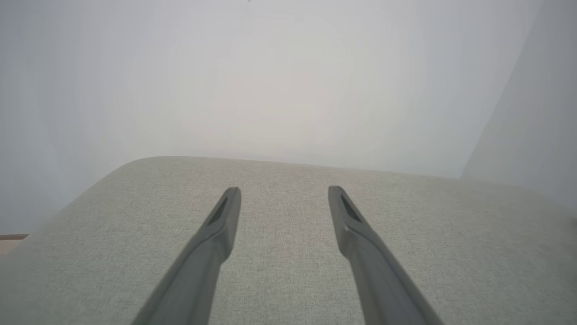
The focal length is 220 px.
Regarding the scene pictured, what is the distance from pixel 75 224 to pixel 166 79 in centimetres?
45.1

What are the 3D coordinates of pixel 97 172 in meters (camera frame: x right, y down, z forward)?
(-0.640, 0.002, 0.716)

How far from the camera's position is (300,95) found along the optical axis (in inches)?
25.03

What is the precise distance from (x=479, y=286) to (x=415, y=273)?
80mm

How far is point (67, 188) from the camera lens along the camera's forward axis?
73.7cm

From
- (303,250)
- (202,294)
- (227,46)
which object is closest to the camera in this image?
(202,294)

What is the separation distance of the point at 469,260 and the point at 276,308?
270 mm

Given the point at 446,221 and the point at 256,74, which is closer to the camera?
the point at 446,221

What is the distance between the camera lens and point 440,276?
10.41 inches

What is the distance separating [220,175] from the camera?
43.2 centimetres

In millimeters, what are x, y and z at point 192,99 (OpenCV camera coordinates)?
(-276, -208, 629)

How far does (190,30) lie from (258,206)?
499mm

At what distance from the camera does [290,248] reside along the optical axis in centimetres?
28.0

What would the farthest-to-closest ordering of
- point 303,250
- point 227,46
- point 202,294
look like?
point 227,46, point 303,250, point 202,294

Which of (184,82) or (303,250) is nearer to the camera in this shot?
(303,250)

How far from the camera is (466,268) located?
27.8 cm

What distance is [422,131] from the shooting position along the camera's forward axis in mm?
704

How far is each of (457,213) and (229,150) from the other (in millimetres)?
600

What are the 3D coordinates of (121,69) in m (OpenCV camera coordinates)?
(-0.457, -0.279, 0.583)

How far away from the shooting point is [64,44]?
542mm

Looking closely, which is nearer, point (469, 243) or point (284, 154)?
point (469, 243)

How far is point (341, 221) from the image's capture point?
0.084m

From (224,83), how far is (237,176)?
0.322 meters
